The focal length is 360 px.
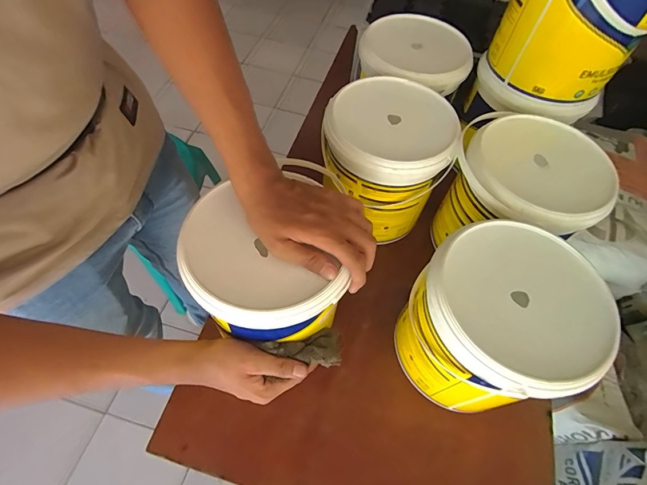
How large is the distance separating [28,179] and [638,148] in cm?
143.6

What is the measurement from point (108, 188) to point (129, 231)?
9.2 cm

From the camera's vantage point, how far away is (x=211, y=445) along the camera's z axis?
0.431 metres

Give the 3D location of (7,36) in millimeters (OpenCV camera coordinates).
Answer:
(-188, -123, 212)

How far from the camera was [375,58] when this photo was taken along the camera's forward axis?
54.9cm

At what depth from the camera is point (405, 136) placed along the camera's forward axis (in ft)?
1.549

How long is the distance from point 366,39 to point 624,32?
33.2 cm

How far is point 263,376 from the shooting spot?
1.293 feet

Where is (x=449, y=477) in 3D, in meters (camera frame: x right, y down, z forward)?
(0.152, 0.283, 0.429)

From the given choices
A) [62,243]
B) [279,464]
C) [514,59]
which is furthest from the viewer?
[514,59]

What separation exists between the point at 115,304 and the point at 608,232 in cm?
110.0

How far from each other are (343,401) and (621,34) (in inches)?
22.41

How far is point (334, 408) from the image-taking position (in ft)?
1.546

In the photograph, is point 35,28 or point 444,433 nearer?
point 35,28

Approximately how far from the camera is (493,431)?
0.457 m

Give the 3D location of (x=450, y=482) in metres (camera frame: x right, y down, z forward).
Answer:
(0.152, 0.287, 0.426)

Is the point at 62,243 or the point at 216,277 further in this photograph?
the point at 62,243

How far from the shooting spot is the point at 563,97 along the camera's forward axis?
19.91 inches

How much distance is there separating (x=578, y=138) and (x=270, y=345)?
47.6 cm

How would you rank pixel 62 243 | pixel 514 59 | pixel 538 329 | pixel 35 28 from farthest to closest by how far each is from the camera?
pixel 514 59, pixel 62 243, pixel 538 329, pixel 35 28

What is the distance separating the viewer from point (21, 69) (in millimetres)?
230

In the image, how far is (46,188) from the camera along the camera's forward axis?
1.122 feet
